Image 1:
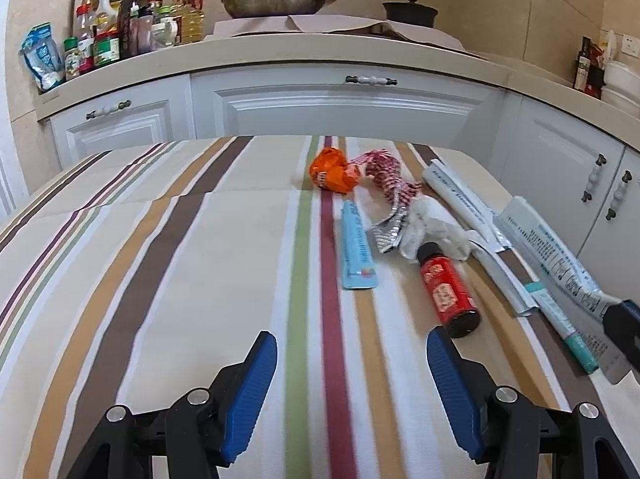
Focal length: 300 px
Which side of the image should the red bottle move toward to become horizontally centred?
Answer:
left
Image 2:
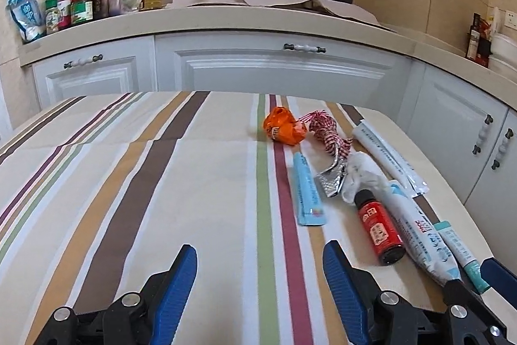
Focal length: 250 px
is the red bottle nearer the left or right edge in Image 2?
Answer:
right
